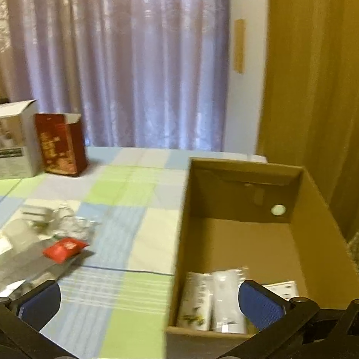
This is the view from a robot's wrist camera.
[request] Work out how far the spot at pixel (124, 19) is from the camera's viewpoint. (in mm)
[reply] 1342 millimetres
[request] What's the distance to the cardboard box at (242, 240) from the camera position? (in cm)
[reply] 48.9 centimetres
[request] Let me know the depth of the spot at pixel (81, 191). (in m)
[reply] 0.613 metres
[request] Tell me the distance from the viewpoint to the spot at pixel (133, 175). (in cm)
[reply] 67.9 centimetres
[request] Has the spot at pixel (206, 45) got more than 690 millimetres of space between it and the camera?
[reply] yes
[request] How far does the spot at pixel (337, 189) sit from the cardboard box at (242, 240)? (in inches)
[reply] 21.2 inches
